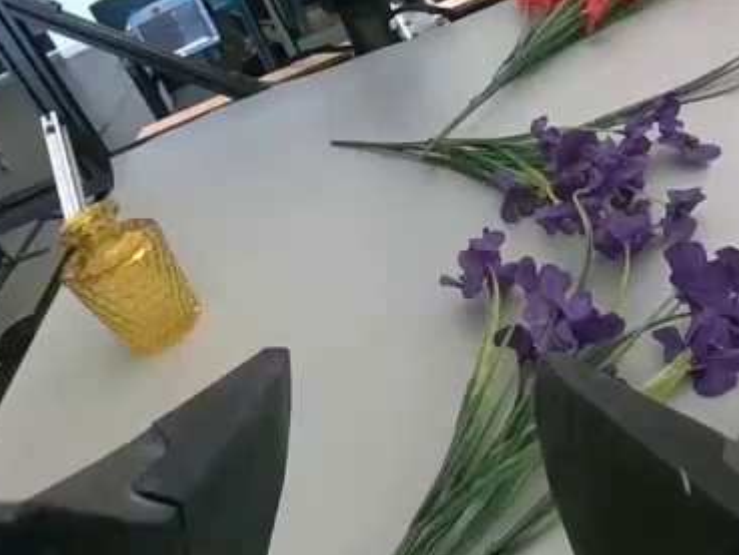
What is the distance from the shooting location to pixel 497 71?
57.2 centimetres

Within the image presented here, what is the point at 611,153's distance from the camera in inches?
14.71

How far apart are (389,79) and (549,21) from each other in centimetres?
17.6

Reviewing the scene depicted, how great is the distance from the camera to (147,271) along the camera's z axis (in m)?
0.428

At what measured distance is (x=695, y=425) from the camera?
0.079 m

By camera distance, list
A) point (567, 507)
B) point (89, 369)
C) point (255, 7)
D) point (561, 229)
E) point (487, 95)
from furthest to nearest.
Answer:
1. point (255, 7)
2. point (487, 95)
3. point (89, 369)
4. point (561, 229)
5. point (567, 507)

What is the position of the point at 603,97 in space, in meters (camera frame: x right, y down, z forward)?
(0.178, -0.137, 0.492)

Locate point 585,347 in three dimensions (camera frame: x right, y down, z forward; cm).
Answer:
(9.3, 3.0, 28.2)

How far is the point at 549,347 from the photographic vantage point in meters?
0.285

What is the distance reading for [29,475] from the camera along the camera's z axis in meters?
0.398

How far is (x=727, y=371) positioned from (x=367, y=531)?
16.4cm

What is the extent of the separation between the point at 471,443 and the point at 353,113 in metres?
0.440

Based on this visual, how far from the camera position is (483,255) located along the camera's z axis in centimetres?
35.5

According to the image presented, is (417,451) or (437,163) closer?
(417,451)

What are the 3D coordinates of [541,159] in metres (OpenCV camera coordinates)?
(0.111, -0.077, 0.420)

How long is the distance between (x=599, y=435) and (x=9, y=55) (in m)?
0.775

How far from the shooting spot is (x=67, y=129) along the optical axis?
744mm

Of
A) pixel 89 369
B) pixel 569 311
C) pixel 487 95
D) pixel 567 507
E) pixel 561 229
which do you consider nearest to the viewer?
pixel 567 507

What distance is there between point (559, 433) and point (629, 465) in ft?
0.061

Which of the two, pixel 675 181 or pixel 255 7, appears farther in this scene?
pixel 255 7

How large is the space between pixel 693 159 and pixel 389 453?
0.259m

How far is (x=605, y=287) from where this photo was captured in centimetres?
33.4
